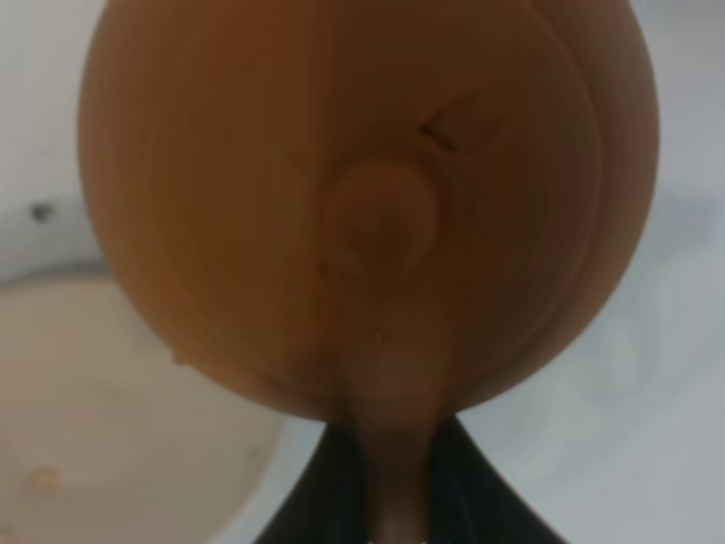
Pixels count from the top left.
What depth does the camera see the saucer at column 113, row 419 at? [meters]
0.219m

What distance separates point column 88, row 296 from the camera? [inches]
8.0in

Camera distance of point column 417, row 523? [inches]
4.2in

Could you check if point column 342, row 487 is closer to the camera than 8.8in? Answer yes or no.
yes

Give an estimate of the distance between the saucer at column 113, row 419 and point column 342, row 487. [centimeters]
14.8cm

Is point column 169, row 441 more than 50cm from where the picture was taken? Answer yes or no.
no

